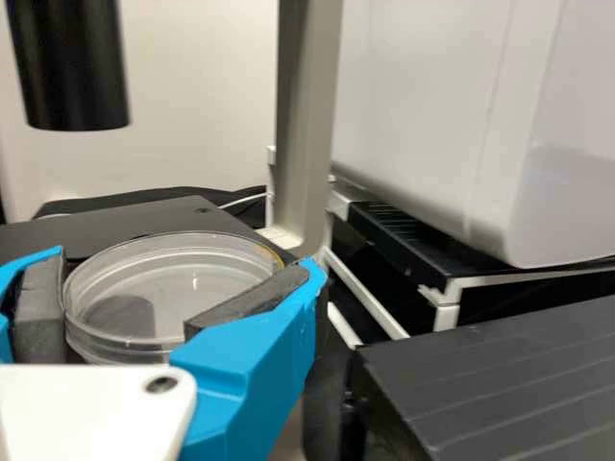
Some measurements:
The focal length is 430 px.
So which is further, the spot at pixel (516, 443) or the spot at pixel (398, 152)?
The spot at pixel (398, 152).

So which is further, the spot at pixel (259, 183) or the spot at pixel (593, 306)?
The spot at pixel (259, 183).

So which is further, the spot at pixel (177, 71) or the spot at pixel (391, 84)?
The spot at pixel (177, 71).

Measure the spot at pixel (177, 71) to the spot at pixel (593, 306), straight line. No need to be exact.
0.78 m.

